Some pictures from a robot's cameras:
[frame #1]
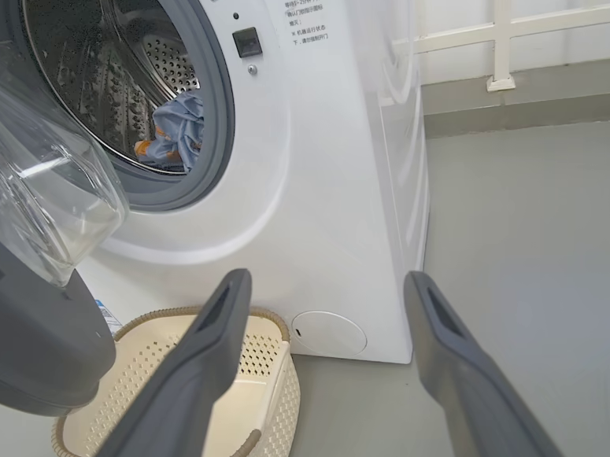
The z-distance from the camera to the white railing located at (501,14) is 83 centimetres.
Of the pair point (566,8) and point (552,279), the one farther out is point (566,8).
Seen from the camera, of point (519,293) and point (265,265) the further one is point (519,293).
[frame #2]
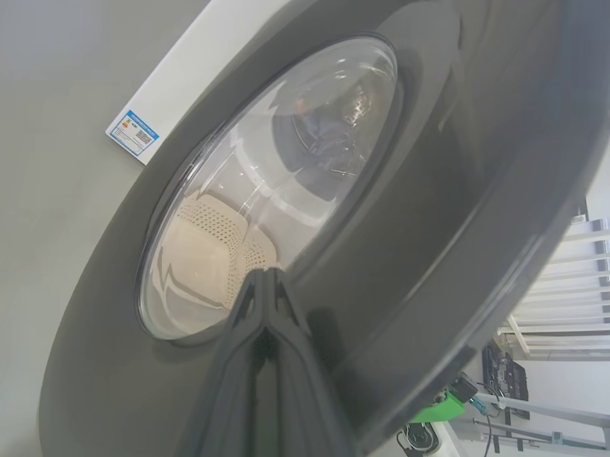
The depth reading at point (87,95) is 57 centimetres.
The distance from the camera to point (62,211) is 50 centimetres.
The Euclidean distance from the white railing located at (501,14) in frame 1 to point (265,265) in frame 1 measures 81 centimetres.
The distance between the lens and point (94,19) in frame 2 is 59 centimetres.
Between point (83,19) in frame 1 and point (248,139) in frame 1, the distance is 38 centimetres.
